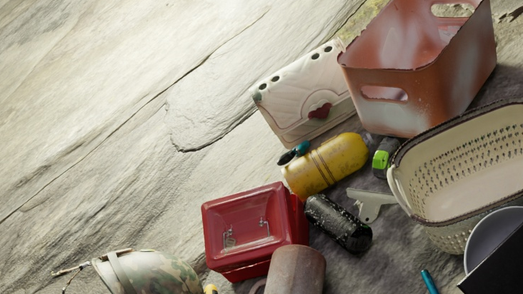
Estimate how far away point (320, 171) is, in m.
1.111
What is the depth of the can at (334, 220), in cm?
106.8
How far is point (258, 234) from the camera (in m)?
1.046
